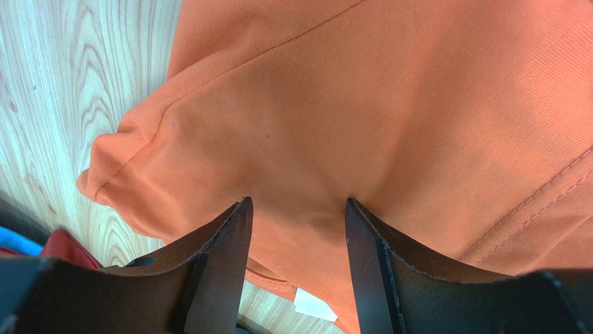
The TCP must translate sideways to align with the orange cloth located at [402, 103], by 3.9 cm right.
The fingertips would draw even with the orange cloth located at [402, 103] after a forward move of 1.1 cm.
